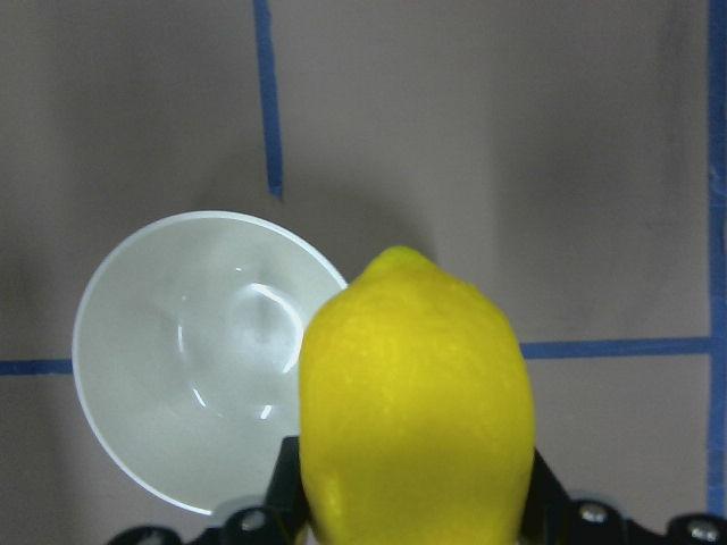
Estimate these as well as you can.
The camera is 12.1 inches above the tabletop.
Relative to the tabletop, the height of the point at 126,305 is 1.8 inches.
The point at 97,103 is 0.0 inches above the tabletop.
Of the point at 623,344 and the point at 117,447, the point at 623,344 is lower.
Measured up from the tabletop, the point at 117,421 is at 2.4 inches.
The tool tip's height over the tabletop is 6.1 inches.
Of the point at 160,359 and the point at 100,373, the point at 100,373 is higher.
